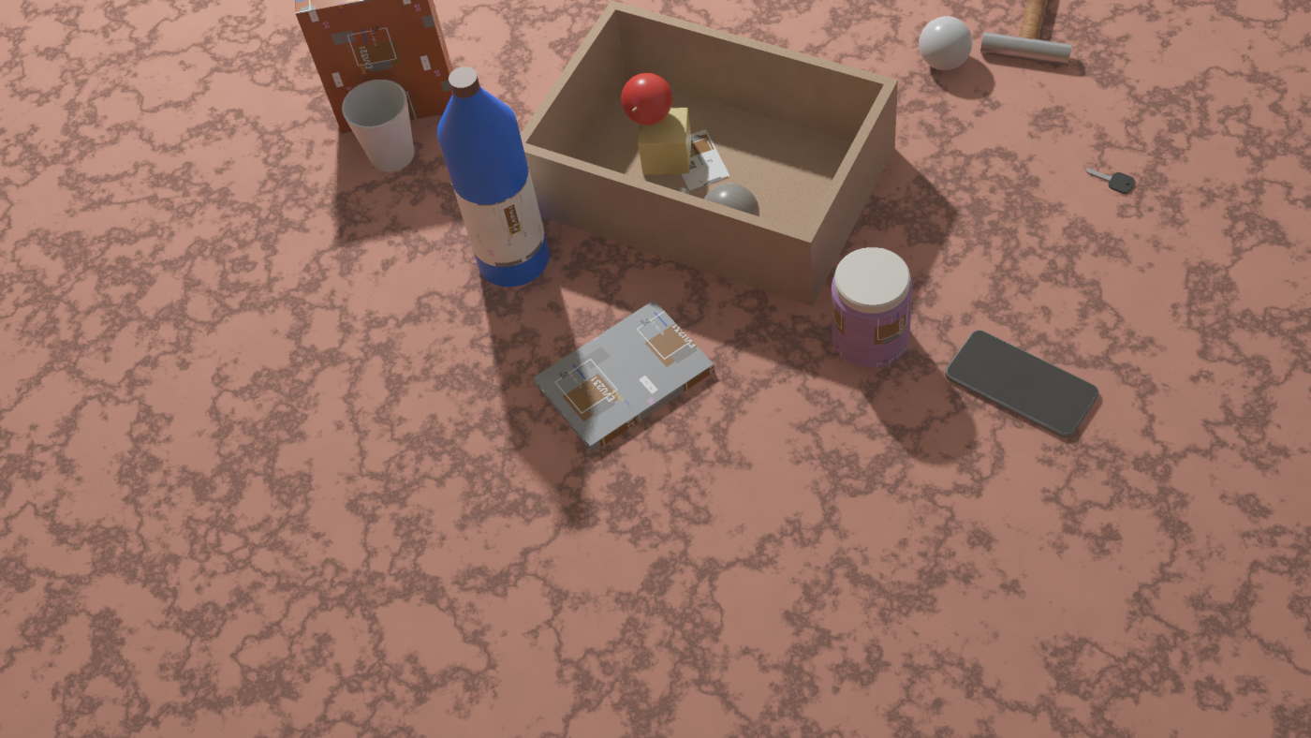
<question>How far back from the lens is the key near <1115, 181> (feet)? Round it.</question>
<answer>6 feet</answer>
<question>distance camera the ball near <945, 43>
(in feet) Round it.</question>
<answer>6 feet</answer>
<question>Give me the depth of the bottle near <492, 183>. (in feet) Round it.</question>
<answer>6 feet</answer>
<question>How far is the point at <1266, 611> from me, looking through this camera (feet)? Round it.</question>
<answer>5 feet</answer>
